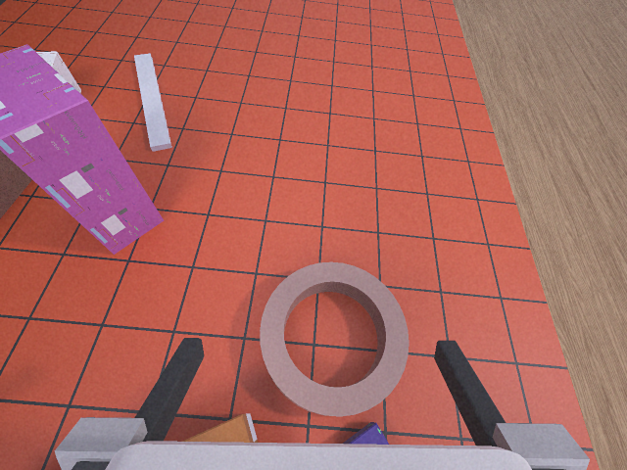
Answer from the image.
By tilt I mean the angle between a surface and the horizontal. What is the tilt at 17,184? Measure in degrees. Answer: 90°.
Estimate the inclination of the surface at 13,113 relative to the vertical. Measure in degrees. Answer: 90°.
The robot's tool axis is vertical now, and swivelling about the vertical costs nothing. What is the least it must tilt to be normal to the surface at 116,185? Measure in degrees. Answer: 90°.
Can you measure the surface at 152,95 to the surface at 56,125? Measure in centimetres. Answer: 22.1 centimetres.
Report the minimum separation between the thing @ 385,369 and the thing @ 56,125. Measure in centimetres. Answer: 13.0 centimetres.
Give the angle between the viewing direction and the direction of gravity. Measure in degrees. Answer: 30°.
